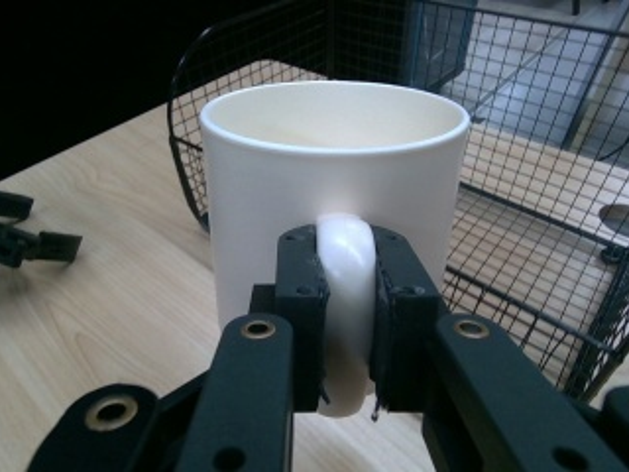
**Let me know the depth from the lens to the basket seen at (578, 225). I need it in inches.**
15.1 in

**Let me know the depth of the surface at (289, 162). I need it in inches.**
3.7 in

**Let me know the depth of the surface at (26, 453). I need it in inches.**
10.2 in

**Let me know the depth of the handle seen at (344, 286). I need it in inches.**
3.2 in

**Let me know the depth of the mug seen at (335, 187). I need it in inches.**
3.8 in

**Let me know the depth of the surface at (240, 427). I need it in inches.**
1.9 in

